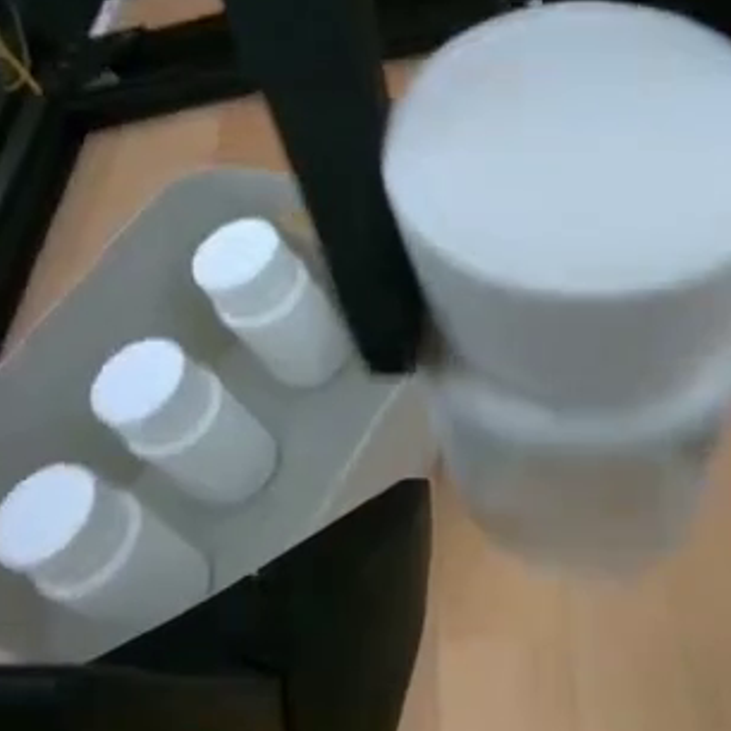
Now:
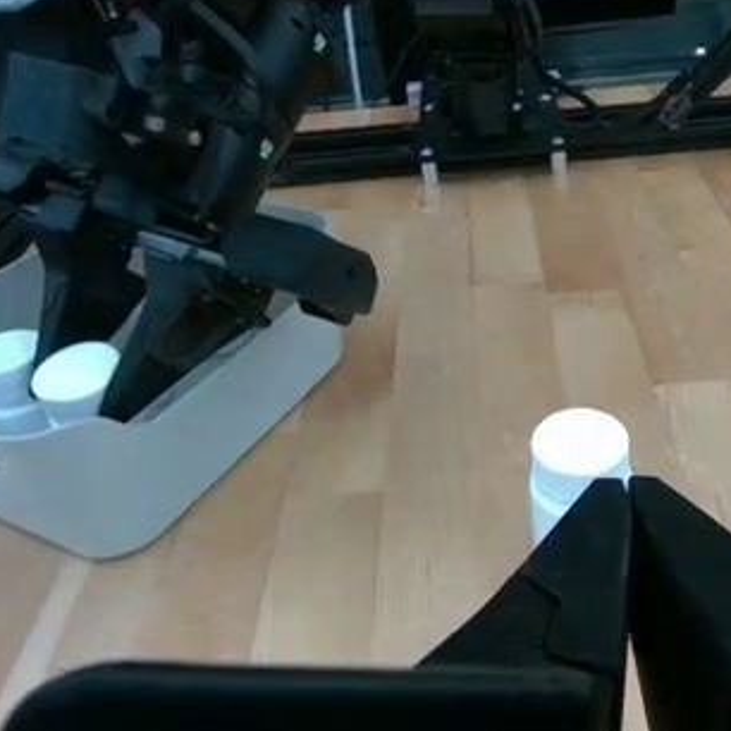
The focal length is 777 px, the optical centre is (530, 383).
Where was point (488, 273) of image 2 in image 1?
hidden
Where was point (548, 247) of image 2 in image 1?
hidden
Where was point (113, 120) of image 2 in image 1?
moved
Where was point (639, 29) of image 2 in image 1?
out of view
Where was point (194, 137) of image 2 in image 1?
moved
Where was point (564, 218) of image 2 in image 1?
out of view
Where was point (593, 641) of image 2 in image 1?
on the gripper
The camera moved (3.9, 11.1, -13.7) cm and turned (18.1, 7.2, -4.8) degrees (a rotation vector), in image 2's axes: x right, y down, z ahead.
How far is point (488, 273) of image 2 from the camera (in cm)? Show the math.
Match in image 1: hidden, so can't triangulate
Depth by eye ≈ 51.3 cm
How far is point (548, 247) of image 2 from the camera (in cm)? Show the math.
Match in image 1: hidden, so can't triangulate
Depth by eye ≈ 53.8 cm
